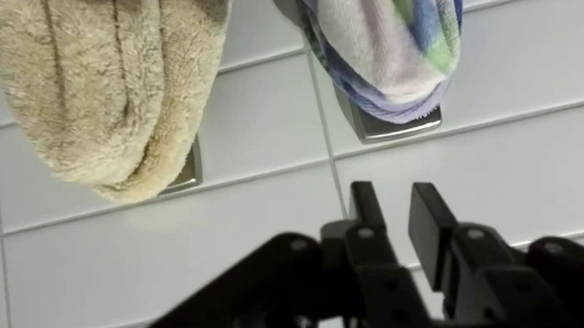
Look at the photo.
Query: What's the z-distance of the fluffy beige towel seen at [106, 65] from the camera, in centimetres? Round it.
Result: 21 cm
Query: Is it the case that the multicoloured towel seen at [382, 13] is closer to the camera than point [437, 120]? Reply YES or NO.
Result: YES
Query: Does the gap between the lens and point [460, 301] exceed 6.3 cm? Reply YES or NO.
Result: YES
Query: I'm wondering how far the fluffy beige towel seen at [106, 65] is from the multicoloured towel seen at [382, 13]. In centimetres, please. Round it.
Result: 12 cm
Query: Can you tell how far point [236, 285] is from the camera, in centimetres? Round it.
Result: 10 cm
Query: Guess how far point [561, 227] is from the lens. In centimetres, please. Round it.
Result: 27 cm
